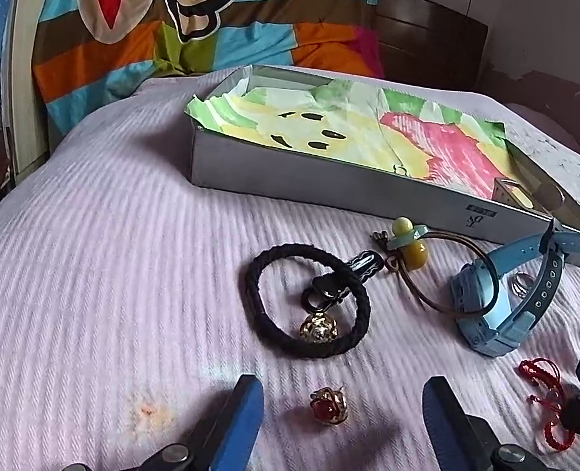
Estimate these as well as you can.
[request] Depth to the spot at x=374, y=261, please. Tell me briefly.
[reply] It's roughly 0.184 m from the lens.
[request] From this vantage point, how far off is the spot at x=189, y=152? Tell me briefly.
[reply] Roughly 0.228 m.
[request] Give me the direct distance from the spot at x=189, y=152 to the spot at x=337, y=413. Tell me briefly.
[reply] It comes to 0.184 m.
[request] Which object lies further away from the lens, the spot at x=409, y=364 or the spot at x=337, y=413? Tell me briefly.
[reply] That would be the spot at x=409, y=364.
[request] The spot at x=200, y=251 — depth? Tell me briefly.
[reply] The depth is 0.152 m.
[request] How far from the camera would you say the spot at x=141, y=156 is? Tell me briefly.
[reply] The depth is 0.201 m.
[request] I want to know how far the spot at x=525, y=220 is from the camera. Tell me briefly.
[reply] The spot at x=525, y=220 sits about 0.212 m away.
